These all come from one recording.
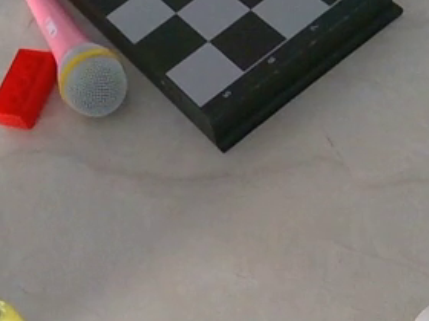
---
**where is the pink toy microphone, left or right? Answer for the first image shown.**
Left.

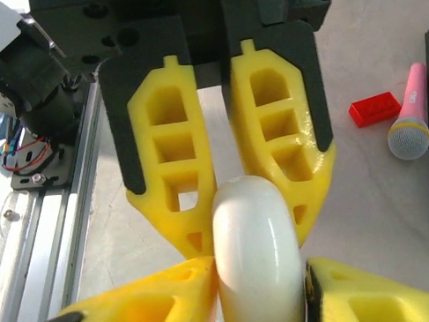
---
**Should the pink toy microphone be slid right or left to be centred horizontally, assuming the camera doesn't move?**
Left.

